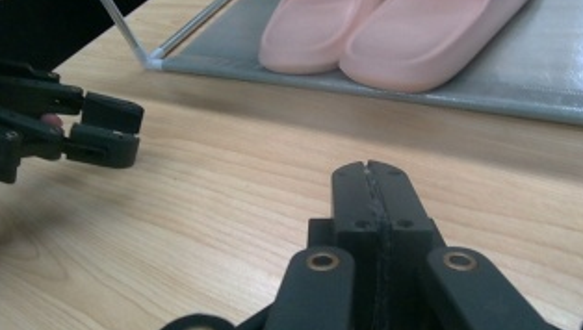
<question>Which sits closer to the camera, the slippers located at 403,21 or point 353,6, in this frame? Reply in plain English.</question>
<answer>Comparing how far the slippers located at 403,21 and point 353,6 are from the camera, the nearer is the slippers located at 403,21.</answer>
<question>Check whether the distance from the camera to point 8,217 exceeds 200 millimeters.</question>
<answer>yes</answer>
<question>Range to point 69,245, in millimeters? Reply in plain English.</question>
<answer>Point 69,245 has a depth from the camera of 297 millimeters.</answer>
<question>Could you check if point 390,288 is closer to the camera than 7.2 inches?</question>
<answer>yes</answer>
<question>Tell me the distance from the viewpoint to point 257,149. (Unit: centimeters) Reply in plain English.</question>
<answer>The distance from the camera to point 257,149 is 30.5 centimeters.</answer>
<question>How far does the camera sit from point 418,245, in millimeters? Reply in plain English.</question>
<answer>The camera sees point 418,245 at a depth of 77 millimeters.</answer>
